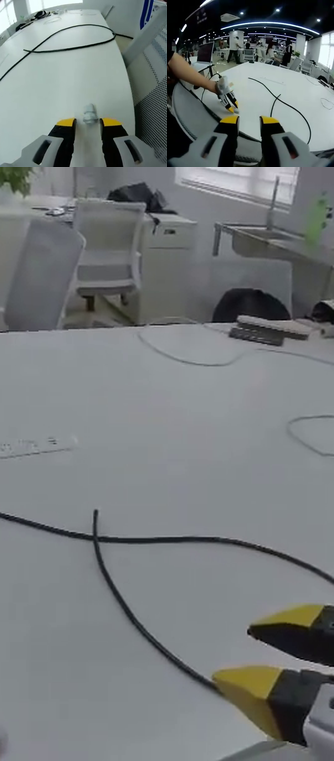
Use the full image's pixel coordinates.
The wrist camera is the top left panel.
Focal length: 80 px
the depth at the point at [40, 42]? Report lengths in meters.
0.279
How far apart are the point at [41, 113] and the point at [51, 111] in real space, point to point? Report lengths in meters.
0.022
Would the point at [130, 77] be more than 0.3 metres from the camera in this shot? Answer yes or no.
No.
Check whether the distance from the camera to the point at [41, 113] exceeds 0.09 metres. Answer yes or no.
Yes.
